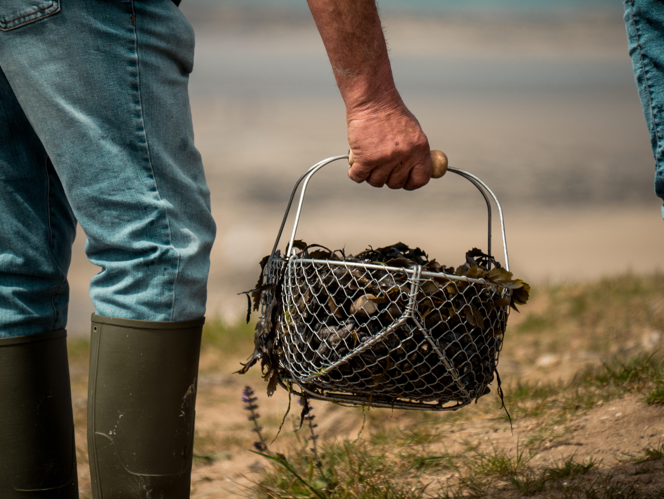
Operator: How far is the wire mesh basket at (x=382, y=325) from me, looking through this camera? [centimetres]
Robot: 108.5 centimetres
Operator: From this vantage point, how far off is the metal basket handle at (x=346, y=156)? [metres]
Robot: 1.211 metres
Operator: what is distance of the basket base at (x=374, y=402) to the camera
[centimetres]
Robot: 116.2 centimetres
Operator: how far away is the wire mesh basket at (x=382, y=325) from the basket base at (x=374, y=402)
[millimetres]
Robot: 126 millimetres
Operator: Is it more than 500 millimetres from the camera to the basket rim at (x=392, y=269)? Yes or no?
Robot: yes
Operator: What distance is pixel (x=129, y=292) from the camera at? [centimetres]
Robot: 108.9 centimetres
